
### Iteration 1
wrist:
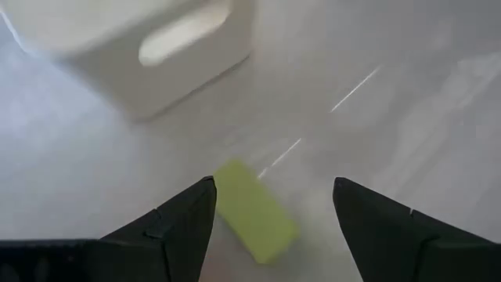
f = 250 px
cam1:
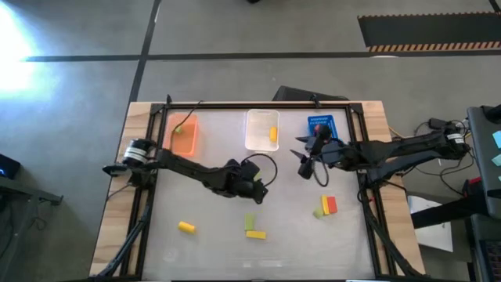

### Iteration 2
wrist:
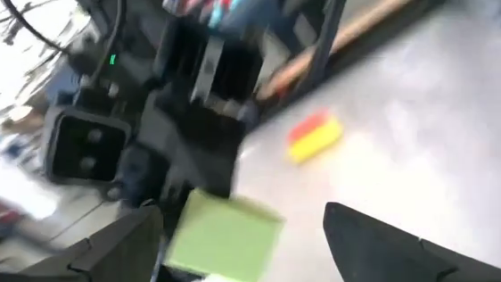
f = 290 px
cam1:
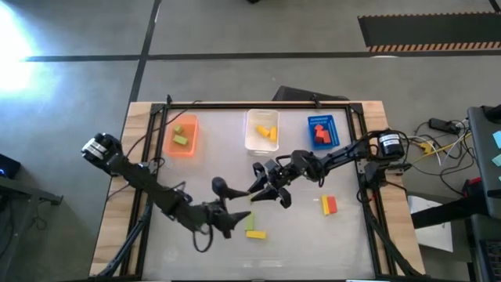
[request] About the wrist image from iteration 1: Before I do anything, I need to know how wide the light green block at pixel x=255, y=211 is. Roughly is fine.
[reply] Probably around 31 mm.
